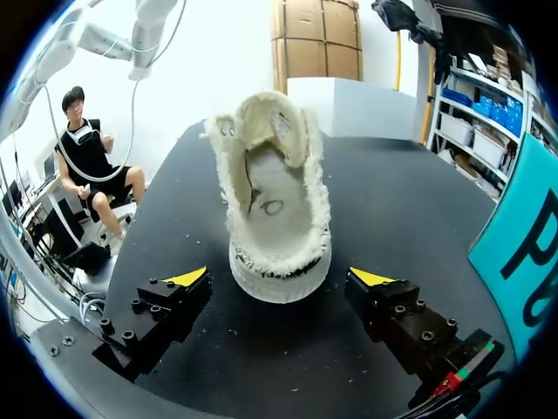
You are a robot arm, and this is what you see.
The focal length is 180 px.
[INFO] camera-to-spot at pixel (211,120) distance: 14 centimetres
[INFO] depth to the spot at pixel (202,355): 8 centimetres
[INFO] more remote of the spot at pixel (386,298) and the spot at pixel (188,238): the spot at pixel (188,238)
